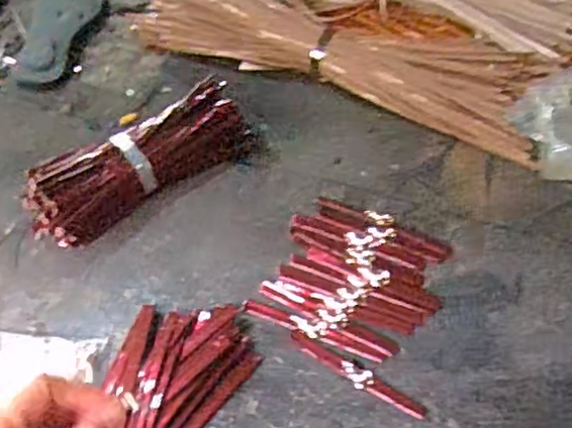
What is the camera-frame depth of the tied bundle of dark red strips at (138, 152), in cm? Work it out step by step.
Edges: (33, 221), (241, 113)
Physical size parallel to the image plane ~ 26.1 cm
Size in pixels = sqrt((241 - 33)**2 + (221 - 113)**2) = 234 px
Focal length ~ 650 px
Depth = focal length * physical size / size in pixels = 650 * 26.1 / 234 = 72.5 cm
